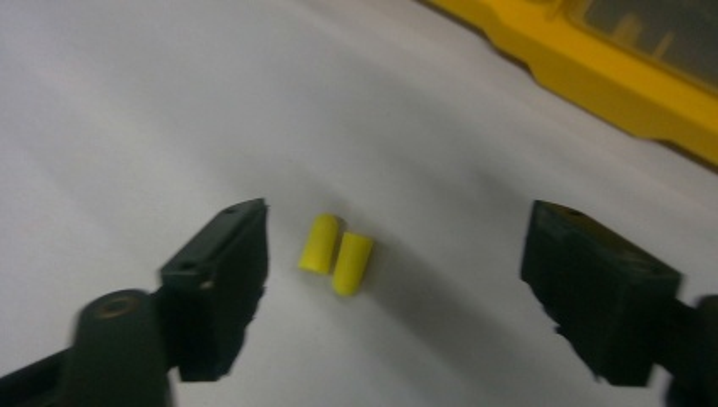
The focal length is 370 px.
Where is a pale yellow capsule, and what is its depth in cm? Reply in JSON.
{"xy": [354, 250], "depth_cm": 14.4}
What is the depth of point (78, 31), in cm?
20.0
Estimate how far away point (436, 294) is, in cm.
14.8
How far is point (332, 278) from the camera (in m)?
0.147
